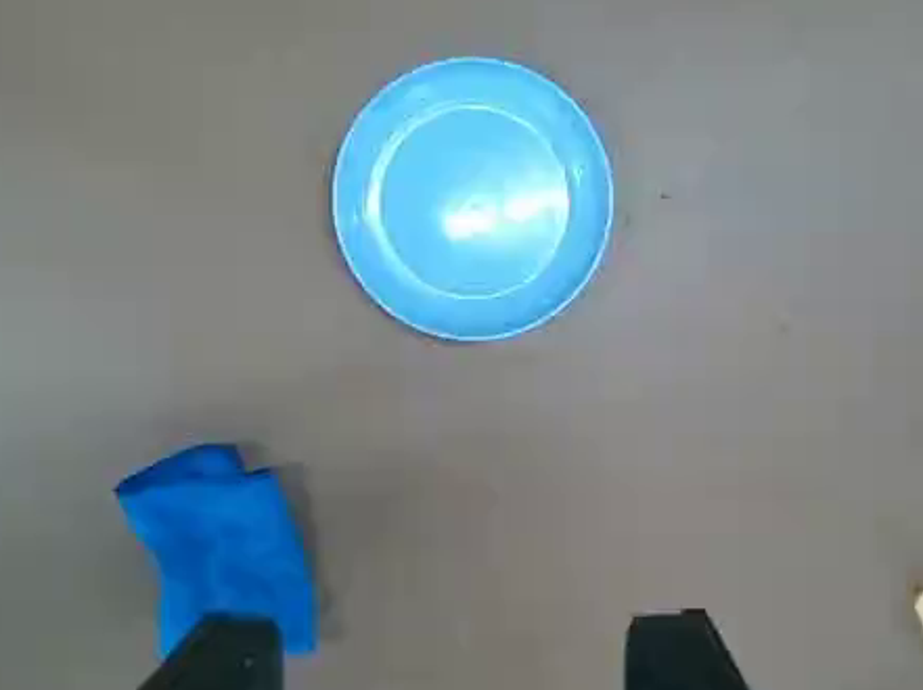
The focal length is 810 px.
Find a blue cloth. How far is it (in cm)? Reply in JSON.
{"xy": [214, 521], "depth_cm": 57.6}
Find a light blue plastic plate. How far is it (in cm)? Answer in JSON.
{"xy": [474, 172], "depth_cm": 58.7}
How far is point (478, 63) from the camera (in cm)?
56.1
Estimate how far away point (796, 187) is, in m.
0.60
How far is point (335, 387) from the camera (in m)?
0.60
